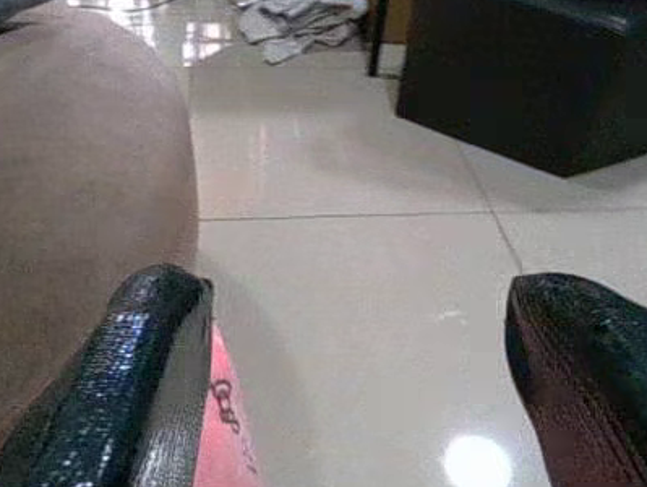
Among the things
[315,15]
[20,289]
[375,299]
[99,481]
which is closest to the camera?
[99,481]

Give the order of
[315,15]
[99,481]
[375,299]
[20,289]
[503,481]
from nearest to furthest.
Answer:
1. [99,481]
2. [20,289]
3. [503,481]
4. [375,299]
5. [315,15]

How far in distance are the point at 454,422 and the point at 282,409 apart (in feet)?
0.695

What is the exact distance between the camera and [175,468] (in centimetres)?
7.5

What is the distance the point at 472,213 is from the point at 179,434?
104.6 cm

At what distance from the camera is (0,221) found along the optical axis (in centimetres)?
48.5

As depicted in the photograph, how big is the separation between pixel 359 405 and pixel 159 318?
77.8cm

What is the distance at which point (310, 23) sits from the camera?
1.469 metres

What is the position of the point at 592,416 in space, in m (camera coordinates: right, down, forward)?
(0.029, 0.019, 0.072)

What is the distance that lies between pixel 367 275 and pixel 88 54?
1.615ft

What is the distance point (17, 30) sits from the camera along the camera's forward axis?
68.9cm

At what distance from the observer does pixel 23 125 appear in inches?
22.02

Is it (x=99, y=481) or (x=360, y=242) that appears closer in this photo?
(x=99, y=481)

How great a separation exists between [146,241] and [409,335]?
1.533 ft

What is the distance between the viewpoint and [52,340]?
449 millimetres

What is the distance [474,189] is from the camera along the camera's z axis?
1.136 meters

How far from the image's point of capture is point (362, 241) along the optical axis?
1027mm

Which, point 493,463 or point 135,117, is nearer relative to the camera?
point 135,117

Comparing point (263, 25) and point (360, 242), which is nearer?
point (360, 242)

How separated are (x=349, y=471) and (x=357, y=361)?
0.501 ft

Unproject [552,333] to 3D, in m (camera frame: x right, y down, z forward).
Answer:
(0.029, 0.011, 0.083)

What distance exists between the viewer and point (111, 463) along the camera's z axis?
6.0 cm

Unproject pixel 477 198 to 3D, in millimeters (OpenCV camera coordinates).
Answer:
(259, -75, 1118)
